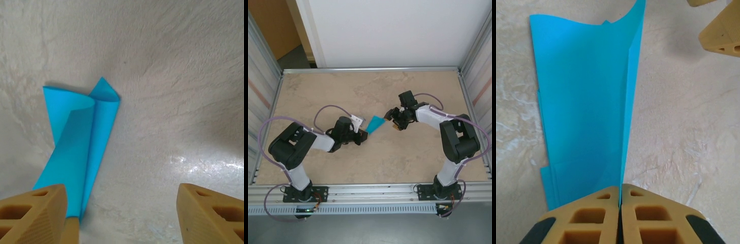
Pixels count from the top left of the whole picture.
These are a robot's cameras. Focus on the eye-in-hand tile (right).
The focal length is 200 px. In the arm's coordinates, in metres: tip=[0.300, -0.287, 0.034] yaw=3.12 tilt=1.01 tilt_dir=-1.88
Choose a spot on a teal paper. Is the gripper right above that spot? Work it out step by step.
Teal paper: pixel (586, 112)
Spot straight below the gripper: (605, 197)
Error right in the image ≈ -0.015 m
Error up in the image ≈ 0.048 m
Image right, in the arm's axes = (cos(yaw), sin(yaw)) = (cos(3.12), sin(3.12)) = (-1.000, 0.022)
Image up, in the arm's axes = (-sin(yaw), cos(yaw)) = (-0.022, -1.000)
Move = error right * image right + error up * image up = -0.015 * (-1.000, 0.022) + 0.048 * (-0.022, -1.000) = (0.014, -0.048) m
New position = tip + move = (0.300, -0.287) + (0.014, -0.048) = (0.314, -0.335) m
Length of the move = sqrt(0.014^2 + (-0.048)^2) = 0.050 m
Lined up (within 0.02 m)? 0.050 >= 0.02, so no
